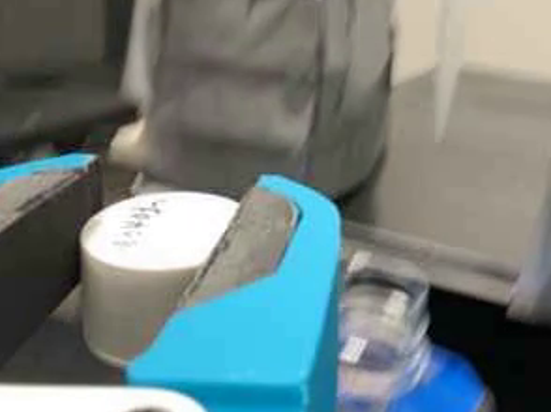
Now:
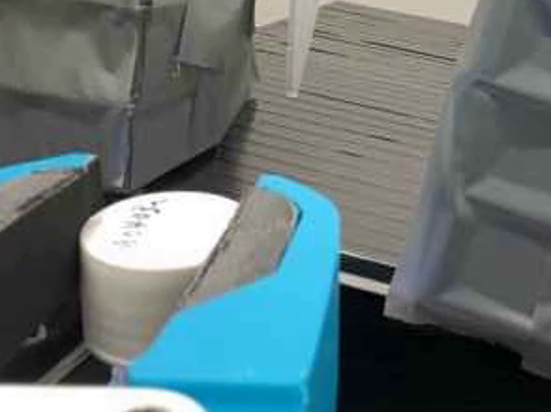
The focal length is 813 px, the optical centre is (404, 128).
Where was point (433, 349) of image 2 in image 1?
[549, 344]
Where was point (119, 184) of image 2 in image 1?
hidden
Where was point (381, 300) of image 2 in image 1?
[509, 296]
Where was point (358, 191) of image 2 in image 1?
[481, 219]
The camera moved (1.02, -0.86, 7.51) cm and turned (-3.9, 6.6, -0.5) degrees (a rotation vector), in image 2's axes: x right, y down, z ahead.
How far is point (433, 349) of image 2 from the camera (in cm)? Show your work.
Same point in image 1: (549, 344)
Lens distortion: small
Without the rotation = (549, 344) rotated by (3.9, -6.6, 0.5) degrees = (451, 284)
Shift in y = 284 - 349 = -65 px
Pixels from centre = 284 - 128 = 156 px
Depth = (focal length × move down - pixels from centre × move ahead) / shift = (813 × (-0.86) - 156 × 7.51) / (-65) = (-699.18 - 1171.56) / (-65) = -1870.74 / (-65) = 28.8 cm
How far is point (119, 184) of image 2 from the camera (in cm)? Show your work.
Same point in image 1: hidden, so can't triangulate
Estimated depth ≈ 30.2 cm
